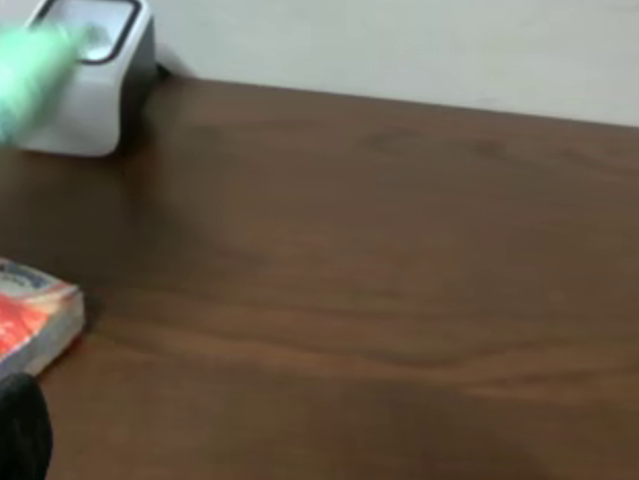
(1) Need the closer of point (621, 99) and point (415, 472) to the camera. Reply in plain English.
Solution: Point (415, 472), it seems.
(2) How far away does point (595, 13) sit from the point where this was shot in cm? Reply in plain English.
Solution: The camera is 52.0 centimeters from point (595, 13).
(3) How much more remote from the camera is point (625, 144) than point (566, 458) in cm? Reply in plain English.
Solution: That's about 25.4 centimeters.
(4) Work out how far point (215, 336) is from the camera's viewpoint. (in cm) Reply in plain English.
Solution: I'd estimate 34.0 centimeters.
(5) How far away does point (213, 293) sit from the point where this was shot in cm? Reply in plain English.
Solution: I'd say 36.6 centimeters.
